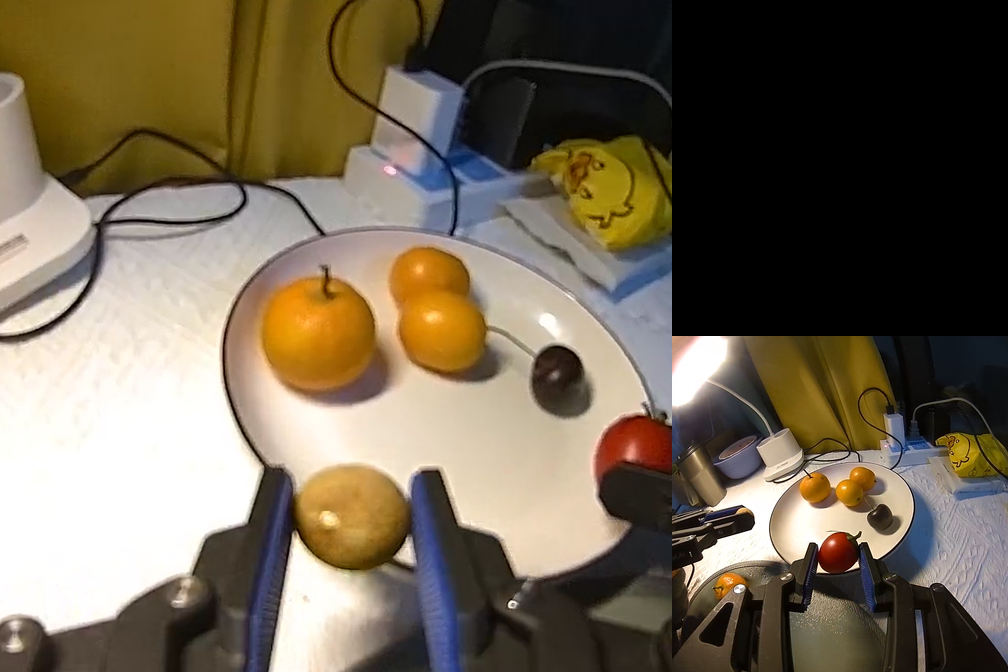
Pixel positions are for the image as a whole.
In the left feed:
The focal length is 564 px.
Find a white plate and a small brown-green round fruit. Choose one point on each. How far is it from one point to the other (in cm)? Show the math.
White plate: pixel (445, 435), depth ≈ 21.4 cm
Small brown-green round fruit: pixel (353, 520), depth ≈ 10.7 cm
Difference in the image plane ≈ 3.7 cm
Depth difference = 21.4 − 10.7 = 10.7 cm
Straight-line distance = √(difference in the image plane² + depth difference²) = √(3.7² + 10.7²) = 11.3 cm
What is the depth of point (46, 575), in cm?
14.5
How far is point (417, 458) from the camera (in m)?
0.20
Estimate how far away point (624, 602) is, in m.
0.17
